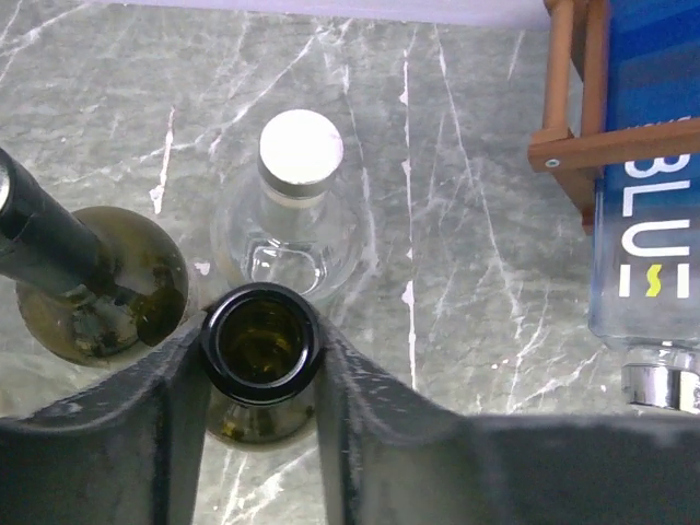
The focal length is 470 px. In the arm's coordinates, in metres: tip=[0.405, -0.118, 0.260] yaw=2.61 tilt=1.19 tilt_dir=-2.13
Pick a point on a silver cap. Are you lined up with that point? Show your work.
Silver cap: pixel (662, 387)
Where the gripper would land, going straight down: (263, 320)
Offset right in the picture ≈ 0.212 m
Offset up in the picture ≈ -0.015 m
Picture right, in the arm's axes = (cos(yaw), sin(yaw)) = (cos(2.61), sin(2.61)) = (-0.862, 0.507)
Picture up, in the arm's axes = (-sin(yaw), cos(yaw)) = (-0.507, -0.862)
Move = offset right × picture right + offset up × picture up = 0.212 × (-0.862, 0.507) + (-0.015) × (-0.507, -0.862) = (-0.175, 0.120) m
Target = tip + move = (0.405, -0.118) + (-0.175, 0.120) = (0.230, 0.002) m
Length of the move = √((-0.175)² + 0.120²) = 0.212 m
Lined up (within 0.02 m)? 0.212 ≥ 0.02, so no
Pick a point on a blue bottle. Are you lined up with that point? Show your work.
Blue bottle: pixel (662, 263)
Where the gripper would land, going straight down: (263, 320)
Offset right in the picture ≈ 0.214 m
Offset up in the picture ≈ 0.049 m
Picture right, in the arm's axes = (cos(yaw), sin(yaw)) = (cos(2.61), sin(2.61)) = (-0.862, 0.507)
Picture up, in the arm's axes = (-sin(yaw), cos(yaw)) = (-0.507, -0.862)
Move = offset right × picture right + offset up × picture up = 0.214 × (-0.862, 0.507) + 0.049 × (-0.507, -0.862) = (-0.209, 0.066) m
Target = tip + move = (0.405, -0.118) + (-0.209, 0.066) = (0.196, -0.052) m
Length of the move = √((-0.209)² + 0.066²) = 0.219 m
Lined up (within 0.02 m)? 0.219 ≥ 0.02, so no
